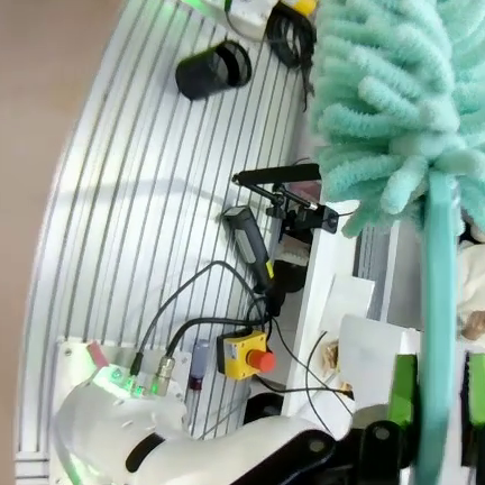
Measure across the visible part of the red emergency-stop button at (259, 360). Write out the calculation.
Physical size ~ 4.7 cm
Endpoints: (247, 358), (274, 363)
Size in the image = sqrt((274 - 247)**2 + (363 - 358)**2) = 27 px
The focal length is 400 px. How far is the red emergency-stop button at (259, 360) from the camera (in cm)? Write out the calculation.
Depth = focal length * physical size / size in the image = 400 * 4.7 / 27 = 69.6 cm
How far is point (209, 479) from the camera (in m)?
0.33
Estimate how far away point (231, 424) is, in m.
0.73
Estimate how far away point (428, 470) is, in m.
0.11
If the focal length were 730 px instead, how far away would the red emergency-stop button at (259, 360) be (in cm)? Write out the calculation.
Depth = focal length * physical size / size in the image = 730 * 4.7 / 27 = 127.1 cm
